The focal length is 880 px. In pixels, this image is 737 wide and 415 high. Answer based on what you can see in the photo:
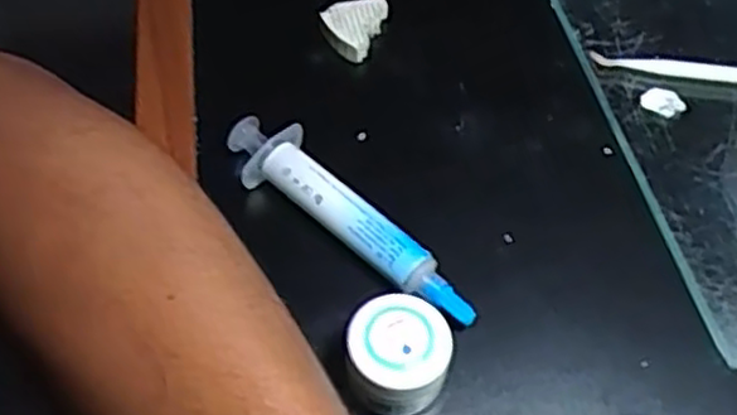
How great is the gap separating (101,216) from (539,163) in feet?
0.57

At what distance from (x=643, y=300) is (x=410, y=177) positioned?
0.318 ft

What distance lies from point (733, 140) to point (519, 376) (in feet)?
0.45

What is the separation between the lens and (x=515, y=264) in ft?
1.08

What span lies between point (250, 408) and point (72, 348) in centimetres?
6.1

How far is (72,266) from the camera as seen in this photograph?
0.24 metres

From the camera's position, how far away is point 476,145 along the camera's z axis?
354mm

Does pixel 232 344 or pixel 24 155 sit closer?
pixel 232 344

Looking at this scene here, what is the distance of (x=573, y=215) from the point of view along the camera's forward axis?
335 mm

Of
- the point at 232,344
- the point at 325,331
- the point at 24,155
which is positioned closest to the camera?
the point at 232,344

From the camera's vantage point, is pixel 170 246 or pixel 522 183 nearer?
pixel 170 246

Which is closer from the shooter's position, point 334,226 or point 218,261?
point 218,261

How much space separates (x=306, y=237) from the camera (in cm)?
33.5

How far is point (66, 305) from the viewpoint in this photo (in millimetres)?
240

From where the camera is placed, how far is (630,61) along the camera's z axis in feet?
1.22

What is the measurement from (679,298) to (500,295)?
6.3 centimetres

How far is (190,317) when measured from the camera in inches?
8.94

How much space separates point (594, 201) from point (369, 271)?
90 millimetres

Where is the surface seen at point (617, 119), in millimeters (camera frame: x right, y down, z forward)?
(101, -36, 361)

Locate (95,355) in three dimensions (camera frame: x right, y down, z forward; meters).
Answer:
(-0.073, 0.040, 0.234)

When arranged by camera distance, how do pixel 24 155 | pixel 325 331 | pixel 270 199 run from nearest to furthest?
pixel 24 155 < pixel 325 331 < pixel 270 199

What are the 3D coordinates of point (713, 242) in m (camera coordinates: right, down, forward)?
(0.127, 0.013, 0.331)

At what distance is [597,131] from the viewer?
35.5 cm
